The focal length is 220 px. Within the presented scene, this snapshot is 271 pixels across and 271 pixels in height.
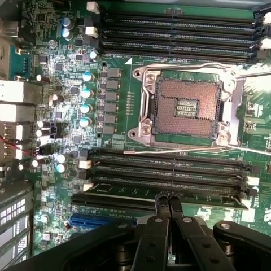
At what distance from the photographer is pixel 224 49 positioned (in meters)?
0.189

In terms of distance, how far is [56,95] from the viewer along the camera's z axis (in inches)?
8.06

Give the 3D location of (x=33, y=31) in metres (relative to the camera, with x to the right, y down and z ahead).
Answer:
(-0.095, -0.097, 0.214)

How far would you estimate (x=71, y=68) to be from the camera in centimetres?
21.3

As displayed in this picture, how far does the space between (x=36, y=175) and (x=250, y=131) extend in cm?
20.9

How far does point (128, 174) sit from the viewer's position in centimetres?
20.9

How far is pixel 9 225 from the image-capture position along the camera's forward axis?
7.74 inches

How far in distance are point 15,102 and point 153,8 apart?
145 mm

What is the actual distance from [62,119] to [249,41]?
0.184 meters

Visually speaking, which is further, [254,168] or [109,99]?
[109,99]

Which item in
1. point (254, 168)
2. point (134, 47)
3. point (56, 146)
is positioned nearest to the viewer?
point (254, 168)

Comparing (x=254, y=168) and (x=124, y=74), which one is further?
(x=124, y=74)

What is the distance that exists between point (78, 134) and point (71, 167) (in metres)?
0.033

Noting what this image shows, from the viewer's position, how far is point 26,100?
0.196 metres

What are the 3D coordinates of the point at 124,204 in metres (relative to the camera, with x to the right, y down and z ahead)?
(-0.010, 0.064, 0.207)

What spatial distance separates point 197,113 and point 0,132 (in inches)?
6.90

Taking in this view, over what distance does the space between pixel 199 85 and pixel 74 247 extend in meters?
0.163

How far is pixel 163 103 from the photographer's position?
0.201 metres

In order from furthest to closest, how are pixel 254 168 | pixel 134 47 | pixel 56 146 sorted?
1. pixel 56 146
2. pixel 134 47
3. pixel 254 168

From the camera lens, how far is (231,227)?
3.76 inches

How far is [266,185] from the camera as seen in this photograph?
19.5 centimetres

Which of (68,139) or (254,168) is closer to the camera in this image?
(254,168)

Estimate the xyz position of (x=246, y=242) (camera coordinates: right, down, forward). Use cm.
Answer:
(4.4, 4.3, 8.5)
